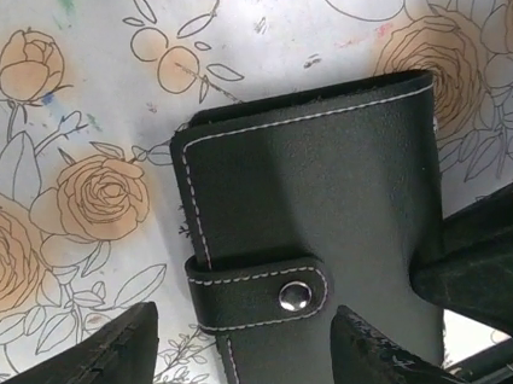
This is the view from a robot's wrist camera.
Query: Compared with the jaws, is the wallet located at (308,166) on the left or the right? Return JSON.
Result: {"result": "right"}
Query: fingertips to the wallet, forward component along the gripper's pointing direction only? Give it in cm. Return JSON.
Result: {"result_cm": 2.8}
